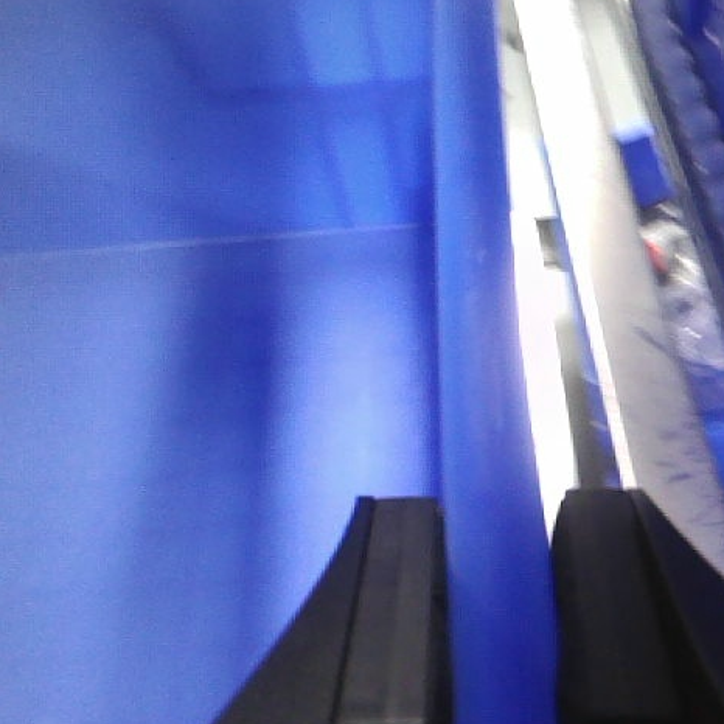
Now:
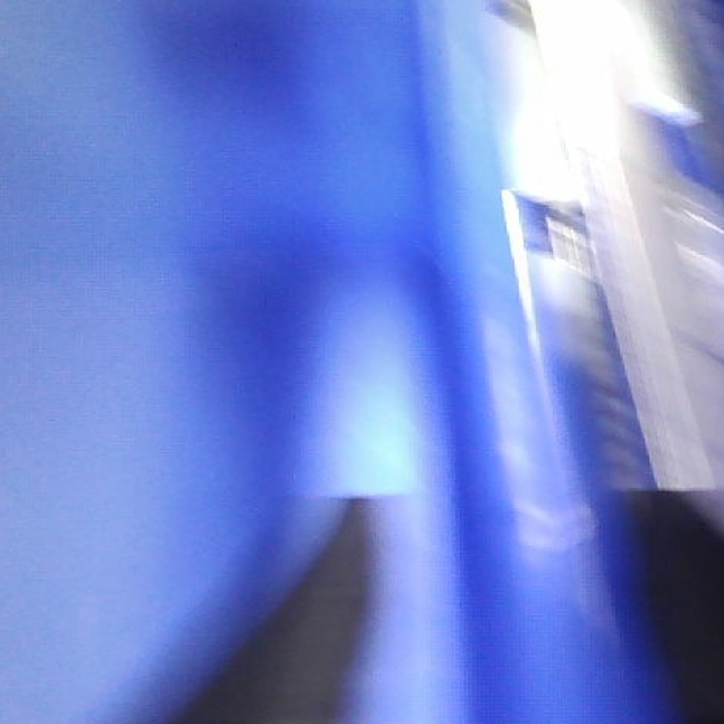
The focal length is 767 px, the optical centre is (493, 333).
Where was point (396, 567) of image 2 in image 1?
[316, 501]
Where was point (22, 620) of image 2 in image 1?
out of view
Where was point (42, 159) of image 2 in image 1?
out of view
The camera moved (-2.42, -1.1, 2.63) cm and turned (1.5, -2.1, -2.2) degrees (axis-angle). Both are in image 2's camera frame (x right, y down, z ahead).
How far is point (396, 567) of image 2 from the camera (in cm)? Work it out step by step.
In image 1: (316, 501)
Lens distortion: small
With the camera's turn undone = (316, 501) rotated by (-1.5, 2.1, 2.2) degrees = (338, 514)
Parallax in x = 338 - 396 = -58 px
Pixels from centre = 338 - 493 = -155 px
Depth = (focal length * move right - pixels from centre * move ahead) / parallax = (767 * (-2.42) - (-155) * 2.63) / (-58) = (-1856.14 - (-407.65)) / (-58) = -1448.49 / (-58) = 25.0 cm
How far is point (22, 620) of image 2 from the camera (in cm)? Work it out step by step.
In image 1: out of view, so can't triangulate
Depth ≈ 25.4 cm
